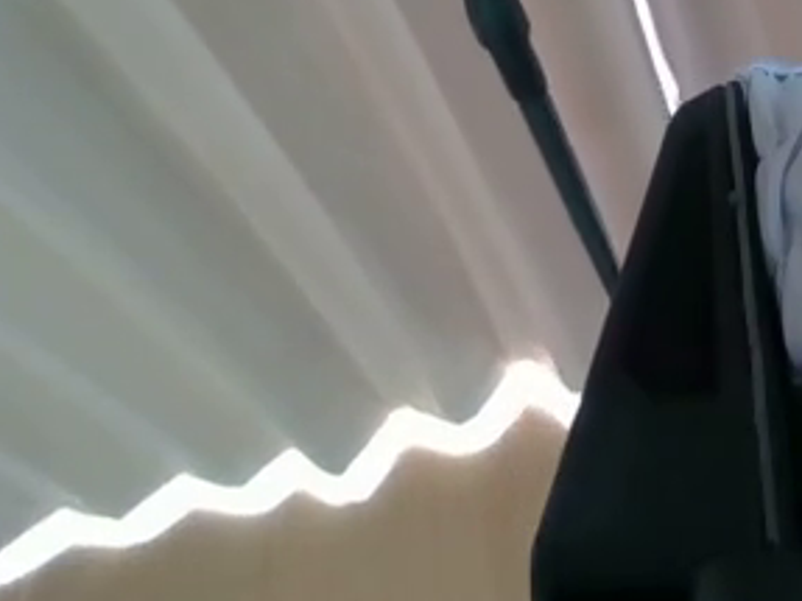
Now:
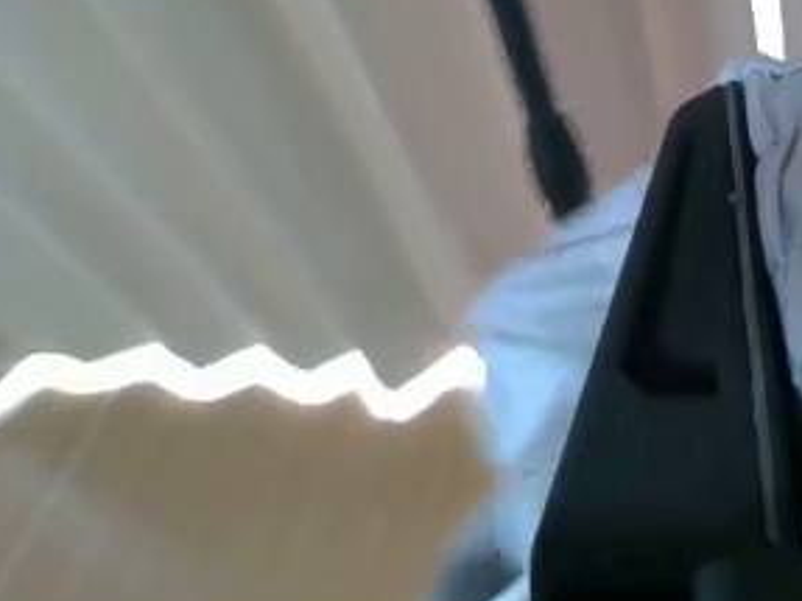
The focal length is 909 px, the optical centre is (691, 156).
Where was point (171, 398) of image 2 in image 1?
[104, 553]
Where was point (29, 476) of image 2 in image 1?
out of view
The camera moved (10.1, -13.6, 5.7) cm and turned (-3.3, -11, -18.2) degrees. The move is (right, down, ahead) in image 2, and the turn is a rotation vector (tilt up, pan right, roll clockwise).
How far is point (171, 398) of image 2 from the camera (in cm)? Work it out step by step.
Match in image 1: (104, 553)
Lens distortion: too large to triangulate
Depth ≈ 132.7 cm
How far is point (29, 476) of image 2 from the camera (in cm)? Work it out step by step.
Match in image 1: out of view, so can't triangulate
Depth ≈ 127.4 cm
